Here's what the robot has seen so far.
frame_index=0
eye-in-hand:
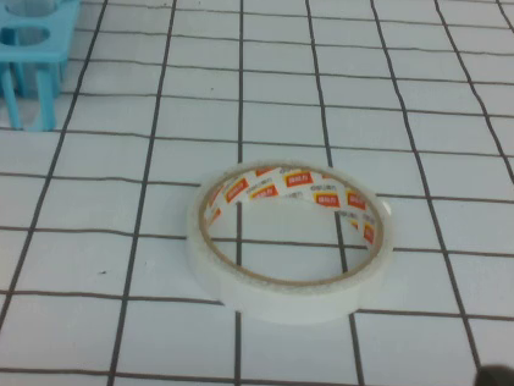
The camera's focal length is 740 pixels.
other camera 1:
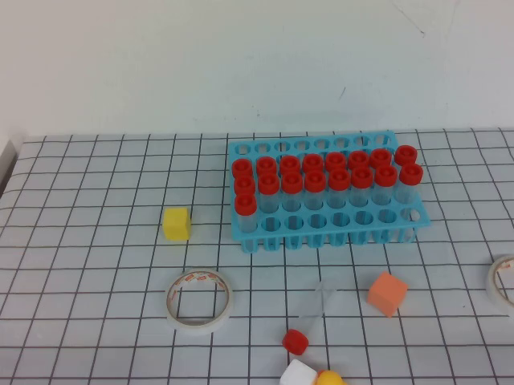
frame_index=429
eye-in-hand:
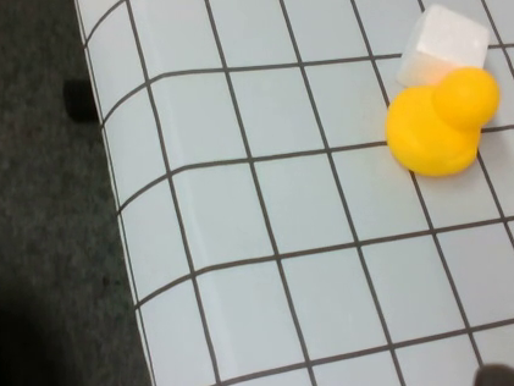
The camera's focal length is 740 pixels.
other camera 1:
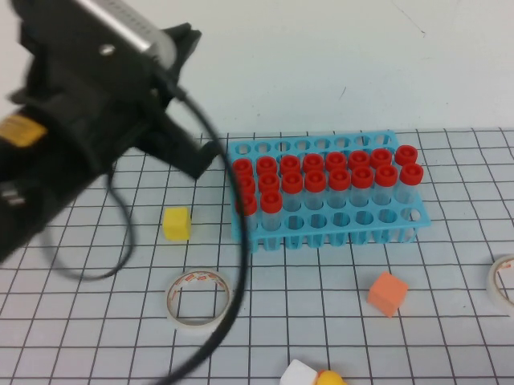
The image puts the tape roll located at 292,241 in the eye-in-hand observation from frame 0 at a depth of thirty-seven centimetres.
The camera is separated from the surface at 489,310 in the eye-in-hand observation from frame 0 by thirty-five centimetres.
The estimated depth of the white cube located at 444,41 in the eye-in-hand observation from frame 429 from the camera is thirty-eight centimetres.
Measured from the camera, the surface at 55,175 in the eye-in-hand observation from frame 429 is one hundred two centimetres away.
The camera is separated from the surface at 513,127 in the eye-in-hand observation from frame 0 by forty-eight centimetres.
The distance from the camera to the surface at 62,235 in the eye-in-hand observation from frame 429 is ninety-nine centimetres.
